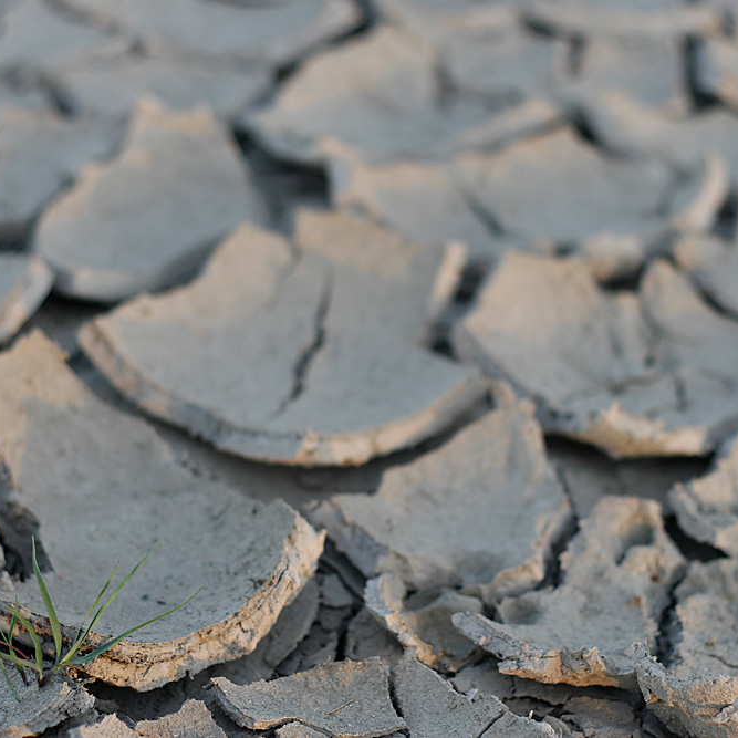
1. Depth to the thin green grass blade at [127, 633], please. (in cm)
The range from the camera to the thin green grass blade at [127, 633] is 42.7 centimeters.
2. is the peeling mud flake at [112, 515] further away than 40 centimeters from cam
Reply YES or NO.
YES
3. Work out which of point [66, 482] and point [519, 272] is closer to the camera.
Of the two, point [66, 482] and point [519, 272], the one nearest the camera is point [66, 482].
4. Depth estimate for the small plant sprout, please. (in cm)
Seen from the camera, the small plant sprout lies at a depth of 42.9 centimeters.
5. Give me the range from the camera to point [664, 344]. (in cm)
From the viewpoint of this photo, point [664, 344] is 59.0 centimeters away.
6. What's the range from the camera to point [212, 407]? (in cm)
The range from the camera to point [212, 407] is 52.1 centimeters.
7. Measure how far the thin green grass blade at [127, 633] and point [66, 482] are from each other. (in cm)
distance from the thin green grass blade at [127, 633] to point [66, 482] is roughly 8.3 centimeters
